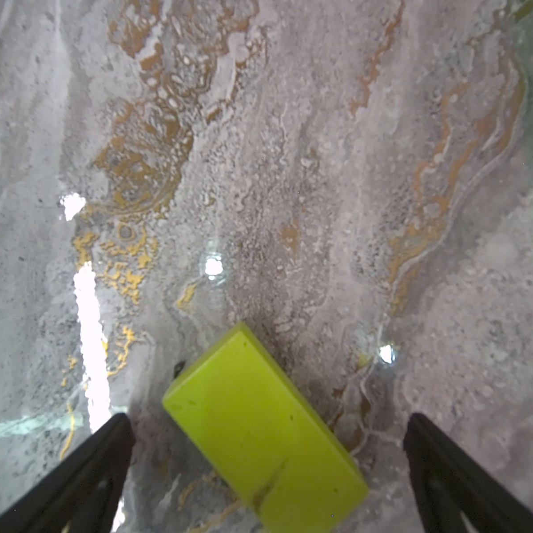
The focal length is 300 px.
Q: Where do I need to move, side to side and up and down, to be pointing at the lime green block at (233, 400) in millimeters?
A: Shift it 9 mm to the left and 17 mm up.
